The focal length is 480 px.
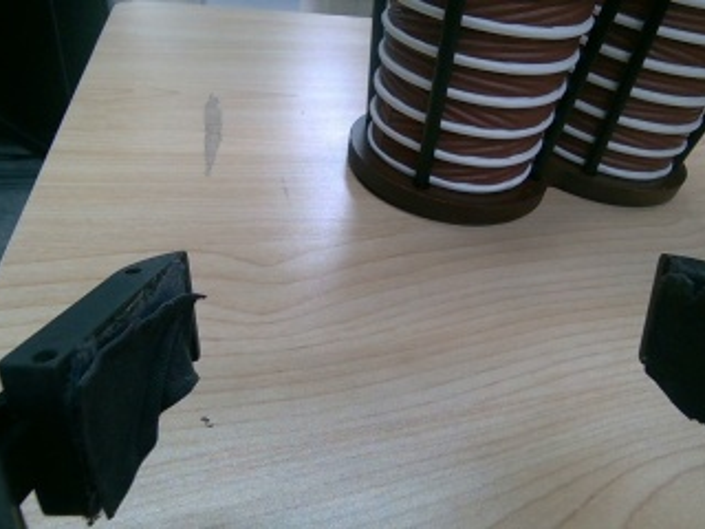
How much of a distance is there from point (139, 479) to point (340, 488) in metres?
0.051

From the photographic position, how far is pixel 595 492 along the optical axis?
5.21 inches

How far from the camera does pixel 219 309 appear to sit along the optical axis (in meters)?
0.169

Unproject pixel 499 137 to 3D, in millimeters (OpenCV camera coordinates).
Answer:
(63, -54, 202)

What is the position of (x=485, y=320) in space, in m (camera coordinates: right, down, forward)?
(0.050, 0.021, 0.178)

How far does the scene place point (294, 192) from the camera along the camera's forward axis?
0.747 ft

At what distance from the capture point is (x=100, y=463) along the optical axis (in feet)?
0.210

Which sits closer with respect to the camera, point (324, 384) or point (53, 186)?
point (324, 384)

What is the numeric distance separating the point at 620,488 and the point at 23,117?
158.4cm

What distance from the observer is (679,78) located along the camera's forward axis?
0.218m

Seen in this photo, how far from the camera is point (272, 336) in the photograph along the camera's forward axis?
0.533 feet

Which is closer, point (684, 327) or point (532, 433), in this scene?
point (684, 327)

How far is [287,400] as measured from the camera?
0.475 feet

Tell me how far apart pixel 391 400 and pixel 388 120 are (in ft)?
0.432

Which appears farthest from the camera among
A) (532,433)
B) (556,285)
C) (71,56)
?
(71,56)

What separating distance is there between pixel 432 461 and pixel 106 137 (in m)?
0.220

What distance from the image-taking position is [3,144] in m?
1.390

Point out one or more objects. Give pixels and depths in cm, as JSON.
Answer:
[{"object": "stacks", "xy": [454, 166], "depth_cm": 21.3}]
